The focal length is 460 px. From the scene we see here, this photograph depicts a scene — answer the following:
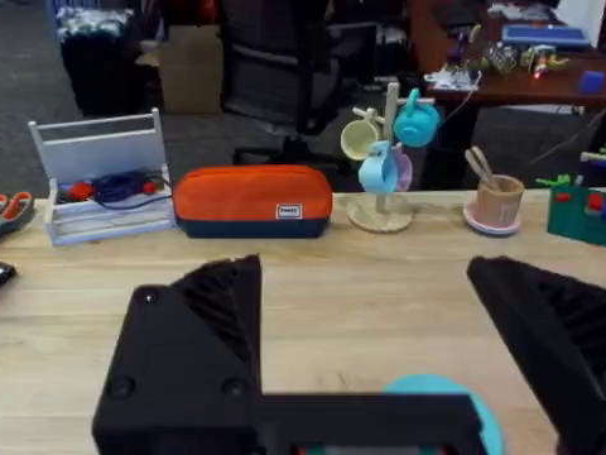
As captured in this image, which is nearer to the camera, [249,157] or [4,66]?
[249,157]

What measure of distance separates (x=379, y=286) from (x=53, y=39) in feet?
18.64

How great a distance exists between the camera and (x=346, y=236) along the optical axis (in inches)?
27.34

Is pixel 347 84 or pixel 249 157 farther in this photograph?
pixel 249 157

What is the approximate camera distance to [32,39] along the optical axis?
4973 millimetres

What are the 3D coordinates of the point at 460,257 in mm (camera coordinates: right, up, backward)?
(218, -42, -665)

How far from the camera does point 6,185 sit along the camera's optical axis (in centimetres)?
249.5

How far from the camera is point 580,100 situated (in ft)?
4.86

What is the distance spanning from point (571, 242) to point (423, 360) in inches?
13.31

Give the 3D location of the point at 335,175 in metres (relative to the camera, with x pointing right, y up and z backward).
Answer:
(0.171, 0.284, -2.527)

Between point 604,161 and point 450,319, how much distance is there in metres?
0.38

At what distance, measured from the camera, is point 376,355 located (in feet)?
1.72

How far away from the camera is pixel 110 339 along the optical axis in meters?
0.52

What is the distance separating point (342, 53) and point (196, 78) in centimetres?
154.1

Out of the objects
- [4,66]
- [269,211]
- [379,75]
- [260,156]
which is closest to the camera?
[269,211]

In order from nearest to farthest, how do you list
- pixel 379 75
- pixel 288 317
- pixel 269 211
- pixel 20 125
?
pixel 288 317, pixel 269 211, pixel 379 75, pixel 20 125

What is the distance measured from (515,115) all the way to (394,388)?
3256 millimetres

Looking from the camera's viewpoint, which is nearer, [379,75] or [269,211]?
[269,211]

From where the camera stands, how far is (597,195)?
764 millimetres

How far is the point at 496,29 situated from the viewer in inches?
81.33

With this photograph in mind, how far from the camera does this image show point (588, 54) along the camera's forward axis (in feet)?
5.85

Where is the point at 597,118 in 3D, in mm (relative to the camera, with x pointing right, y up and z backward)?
(1852, 689, -3093)

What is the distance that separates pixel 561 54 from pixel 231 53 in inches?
51.70
